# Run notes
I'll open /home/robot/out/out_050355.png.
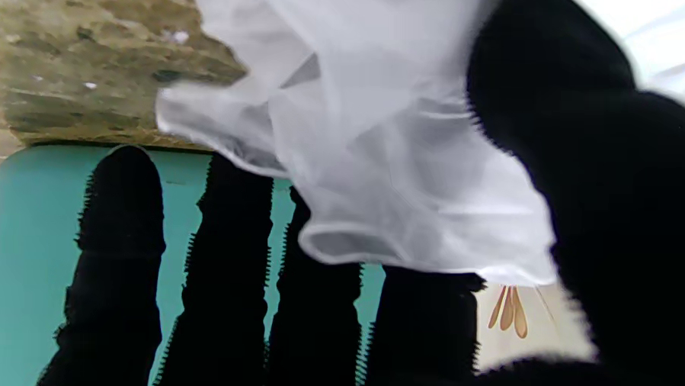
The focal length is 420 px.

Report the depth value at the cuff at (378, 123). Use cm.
8.8 cm.
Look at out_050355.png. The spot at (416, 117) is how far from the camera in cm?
8.8 cm.
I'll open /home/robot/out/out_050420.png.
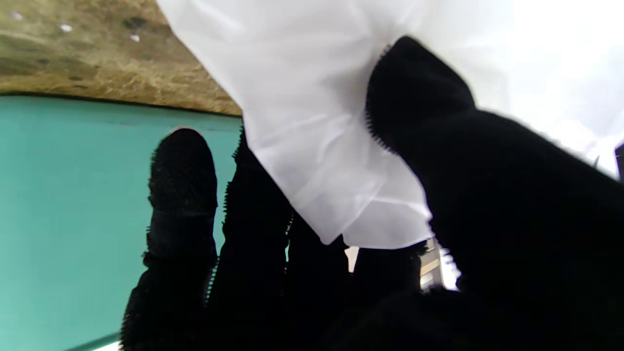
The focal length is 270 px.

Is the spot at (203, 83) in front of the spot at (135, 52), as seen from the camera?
No.
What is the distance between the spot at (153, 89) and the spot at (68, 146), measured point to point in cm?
5.9 cm.
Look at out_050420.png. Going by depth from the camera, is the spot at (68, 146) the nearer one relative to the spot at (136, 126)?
Yes.
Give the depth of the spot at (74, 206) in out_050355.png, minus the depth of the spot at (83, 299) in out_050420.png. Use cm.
2.7 cm.
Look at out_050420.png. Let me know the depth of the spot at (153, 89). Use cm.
17.4 cm.
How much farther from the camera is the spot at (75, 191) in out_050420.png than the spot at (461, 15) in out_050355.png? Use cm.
8.1 cm.
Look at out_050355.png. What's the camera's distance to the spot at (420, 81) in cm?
8.4 cm.
